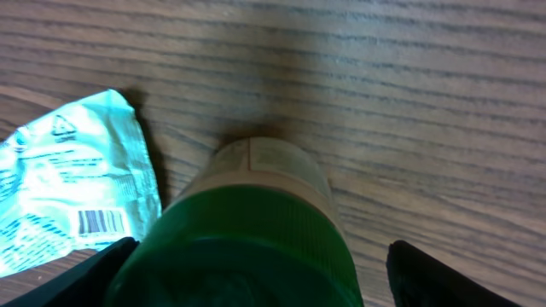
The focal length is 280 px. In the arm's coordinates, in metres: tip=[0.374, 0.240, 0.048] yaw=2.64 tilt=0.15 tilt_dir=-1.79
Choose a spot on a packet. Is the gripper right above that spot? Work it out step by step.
Packet: pixel (80, 197)
Spot straight below the gripper: (274, 190)
Gap right in the image ~ -0.089 m
Gap up in the image ~ 0.005 m (measured in the arm's xy plane; from this camera angle, the point appears below the landing spot)
Image right, in the arm's axes = (cos(yaw), sin(yaw)) = (cos(2.64), sin(2.64)) = (-0.877, 0.481)
Image up, in the arm's axes = (-sin(yaw), cos(yaw)) = (-0.481, -0.877)
Move = gap right * image right + gap up * image up = -0.089 * (-0.877, 0.481) + 0.005 * (-0.481, -0.877) = (0.076, -0.047) m
New position = tip + move = (0.374, 0.240) + (0.076, -0.047) = (0.450, 0.193) m
Length of the move = sqrt(0.076**2 + (-0.047)**2) = 0.089 m
Lined up (within 0.02 m)? 0.089 >= 0.02, so no
